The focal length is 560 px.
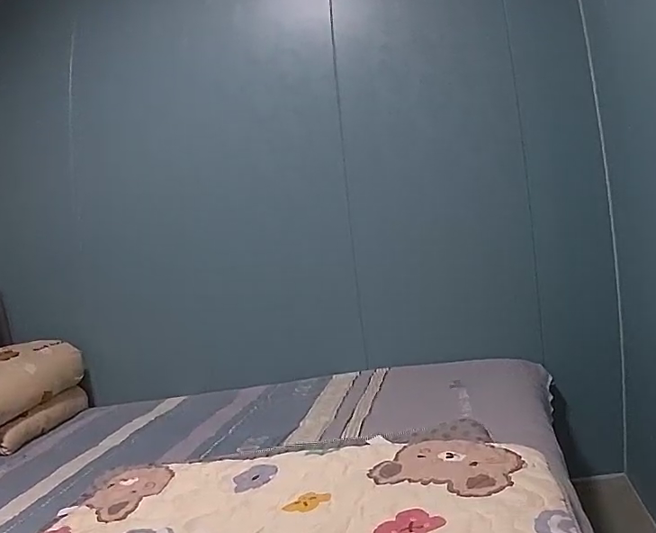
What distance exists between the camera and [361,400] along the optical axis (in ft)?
4.81

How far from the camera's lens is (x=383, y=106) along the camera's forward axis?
1.84 m

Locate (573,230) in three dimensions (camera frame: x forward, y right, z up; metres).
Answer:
(1.667, 0.778, 0.140)

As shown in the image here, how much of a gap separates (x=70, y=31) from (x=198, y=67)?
0.82 m

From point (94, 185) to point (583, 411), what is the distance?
207.5 cm

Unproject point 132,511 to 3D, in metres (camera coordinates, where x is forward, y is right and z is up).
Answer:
(0.805, -0.338, -0.372)

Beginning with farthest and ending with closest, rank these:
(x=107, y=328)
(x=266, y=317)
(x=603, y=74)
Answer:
(x=107, y=328) > (x=266, y=317) > (x=603, y=74)

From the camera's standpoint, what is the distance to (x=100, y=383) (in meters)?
2.18

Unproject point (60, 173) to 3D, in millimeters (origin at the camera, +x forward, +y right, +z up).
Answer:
(2218, -1182, 457)

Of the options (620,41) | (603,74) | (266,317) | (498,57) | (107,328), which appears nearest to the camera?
(620,41)

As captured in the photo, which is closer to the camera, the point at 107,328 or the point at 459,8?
the point at 459,8

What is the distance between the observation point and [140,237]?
2.10m

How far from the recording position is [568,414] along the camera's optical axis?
1677 mm

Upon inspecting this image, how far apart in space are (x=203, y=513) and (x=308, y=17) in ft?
5.66

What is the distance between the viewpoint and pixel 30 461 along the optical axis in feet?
4.78

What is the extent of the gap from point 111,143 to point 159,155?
0.27 metres

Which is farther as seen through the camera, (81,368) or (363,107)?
(81,368)

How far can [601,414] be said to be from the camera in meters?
1.64

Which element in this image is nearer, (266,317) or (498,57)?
(498,57)

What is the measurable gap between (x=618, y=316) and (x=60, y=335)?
2213 millimetres

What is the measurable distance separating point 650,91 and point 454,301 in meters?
0.93

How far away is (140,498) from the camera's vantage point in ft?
2.78

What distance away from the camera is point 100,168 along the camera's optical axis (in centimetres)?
215.6
